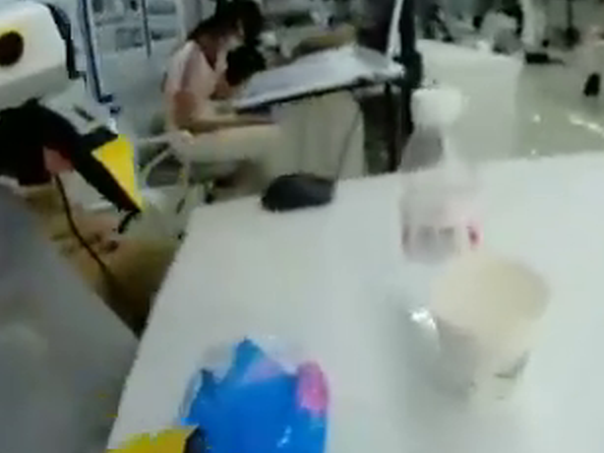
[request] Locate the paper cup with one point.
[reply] x=483, y=320
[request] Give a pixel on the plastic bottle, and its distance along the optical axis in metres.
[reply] x=437, y=205, 0.254 metres
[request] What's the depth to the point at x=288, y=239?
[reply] The distance from the camera to the point at x=288, y=239 is 0.476 metres.
